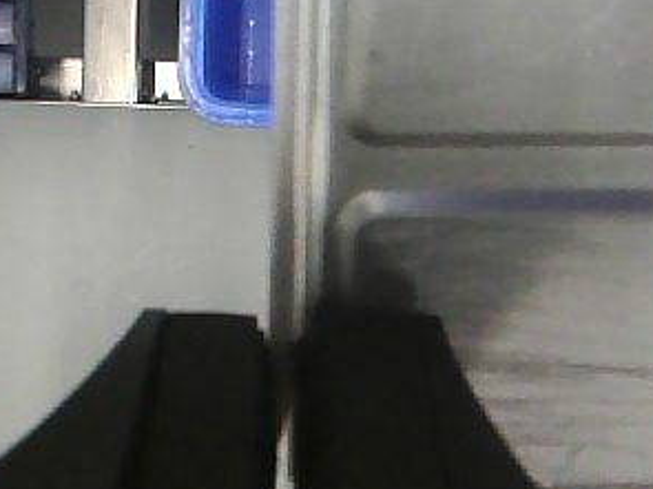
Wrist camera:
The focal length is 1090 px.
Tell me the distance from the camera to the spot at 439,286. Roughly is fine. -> The camera is 5 inches from the spot at 439,286.
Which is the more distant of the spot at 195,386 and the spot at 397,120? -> The spot at 397,120 is farther.
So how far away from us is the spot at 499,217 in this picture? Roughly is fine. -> About 5 inches from the camera.
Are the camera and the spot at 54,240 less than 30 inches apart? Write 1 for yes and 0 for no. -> 0
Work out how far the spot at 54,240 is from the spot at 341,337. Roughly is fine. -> They're about 34 inches apart.
